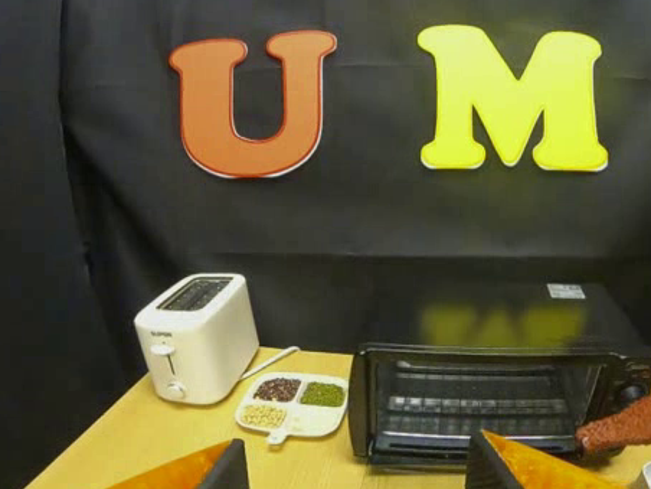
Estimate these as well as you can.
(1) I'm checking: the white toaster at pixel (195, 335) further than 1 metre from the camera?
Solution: Nope
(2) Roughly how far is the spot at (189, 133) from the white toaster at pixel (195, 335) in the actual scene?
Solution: 42.6 centimetres
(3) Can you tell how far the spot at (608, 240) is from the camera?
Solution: 70.5 centimetres
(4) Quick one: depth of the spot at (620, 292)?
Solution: 72.2 centimetres
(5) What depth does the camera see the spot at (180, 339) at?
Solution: 58.0 centimetres
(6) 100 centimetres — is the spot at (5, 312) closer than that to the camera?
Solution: Yep
